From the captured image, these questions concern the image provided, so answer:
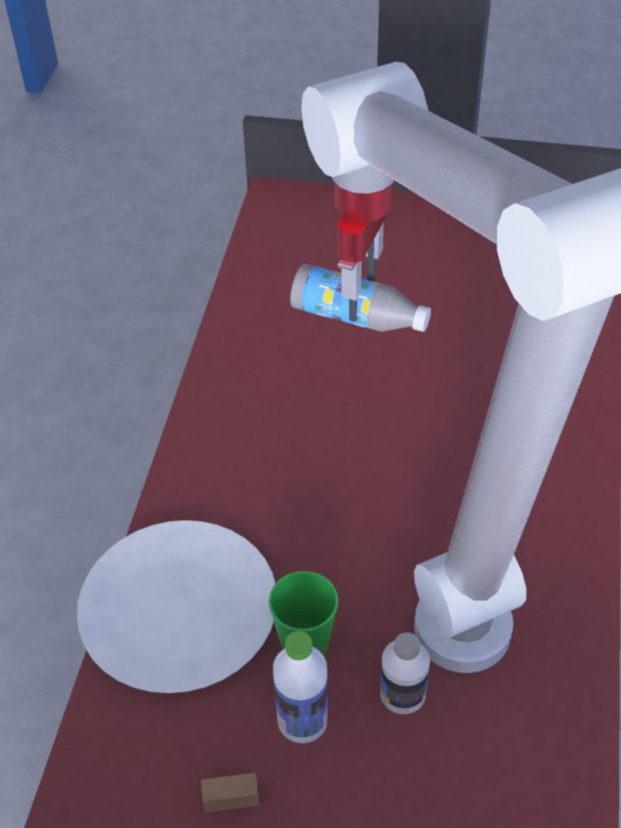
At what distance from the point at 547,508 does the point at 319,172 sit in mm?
823

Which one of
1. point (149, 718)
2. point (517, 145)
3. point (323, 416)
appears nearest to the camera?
point (149, 718)

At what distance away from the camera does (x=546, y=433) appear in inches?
42.17

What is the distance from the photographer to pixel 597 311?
3.049 feet

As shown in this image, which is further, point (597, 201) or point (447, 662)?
point (447, 662)

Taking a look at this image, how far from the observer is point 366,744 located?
1395 mm

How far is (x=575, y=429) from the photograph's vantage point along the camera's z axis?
172.0 cm

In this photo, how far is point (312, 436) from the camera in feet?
5.648

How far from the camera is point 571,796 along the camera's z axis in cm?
134.7

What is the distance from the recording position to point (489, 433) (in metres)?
1.115

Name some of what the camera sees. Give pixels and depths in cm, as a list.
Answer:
- plate [176, 606]: 152.4 cm

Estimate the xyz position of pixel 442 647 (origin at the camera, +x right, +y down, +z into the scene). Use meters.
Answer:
(0.167, 0.295, 1.442)

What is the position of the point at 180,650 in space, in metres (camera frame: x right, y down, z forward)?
(-0.169, 0.307, 1.481)

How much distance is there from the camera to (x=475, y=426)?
68.04 inches

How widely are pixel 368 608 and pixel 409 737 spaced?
0.188m

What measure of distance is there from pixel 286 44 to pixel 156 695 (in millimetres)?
2992

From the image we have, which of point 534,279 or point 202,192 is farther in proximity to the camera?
point 202,192

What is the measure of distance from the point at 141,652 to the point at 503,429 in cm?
63.6
